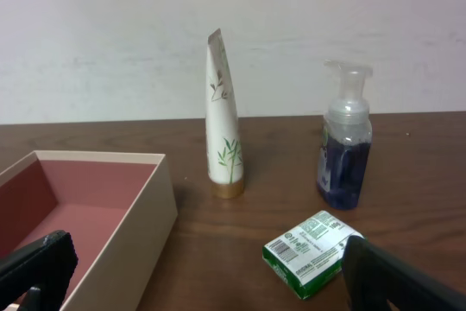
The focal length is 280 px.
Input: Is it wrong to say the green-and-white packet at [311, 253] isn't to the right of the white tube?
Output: yes
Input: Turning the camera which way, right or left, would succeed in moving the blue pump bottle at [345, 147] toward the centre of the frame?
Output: right
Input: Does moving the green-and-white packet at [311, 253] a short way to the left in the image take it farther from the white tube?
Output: no
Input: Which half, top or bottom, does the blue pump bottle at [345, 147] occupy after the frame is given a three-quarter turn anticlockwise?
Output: bottom
